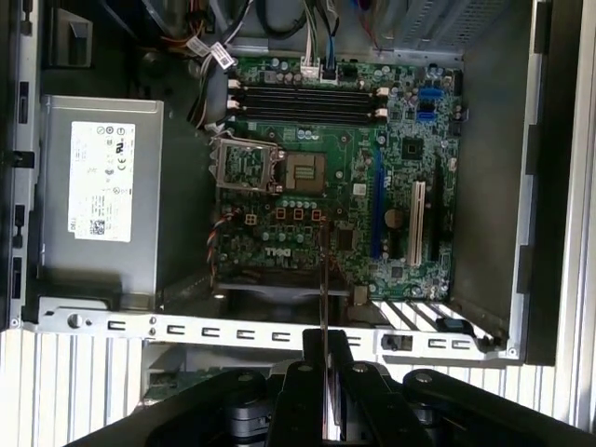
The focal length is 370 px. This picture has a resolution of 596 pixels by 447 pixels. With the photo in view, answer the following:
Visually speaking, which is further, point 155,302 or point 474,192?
point 474,192

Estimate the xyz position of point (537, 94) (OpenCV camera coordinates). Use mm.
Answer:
(151, -84, 229)

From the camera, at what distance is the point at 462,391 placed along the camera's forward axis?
0.100 m

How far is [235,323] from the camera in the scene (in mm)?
228

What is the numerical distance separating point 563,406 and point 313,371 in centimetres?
44.0

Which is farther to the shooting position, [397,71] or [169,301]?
[397,71]

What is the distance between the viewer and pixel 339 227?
15.08 inches

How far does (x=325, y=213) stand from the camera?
38.3cm

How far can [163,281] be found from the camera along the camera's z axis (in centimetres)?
25.5

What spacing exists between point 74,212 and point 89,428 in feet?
0.969

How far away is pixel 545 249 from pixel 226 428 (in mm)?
221

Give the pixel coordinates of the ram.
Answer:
(323, 280)

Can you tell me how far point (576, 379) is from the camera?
1.325 ft

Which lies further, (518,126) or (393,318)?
(393,318)

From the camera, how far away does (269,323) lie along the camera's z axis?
22.8 centimetres

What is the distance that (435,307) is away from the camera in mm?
367

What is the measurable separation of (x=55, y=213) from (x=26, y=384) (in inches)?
10.90

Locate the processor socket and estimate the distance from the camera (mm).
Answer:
[303, 172], 382 mm

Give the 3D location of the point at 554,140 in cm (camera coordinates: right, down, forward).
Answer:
(16.0, -5.4, 22.7)
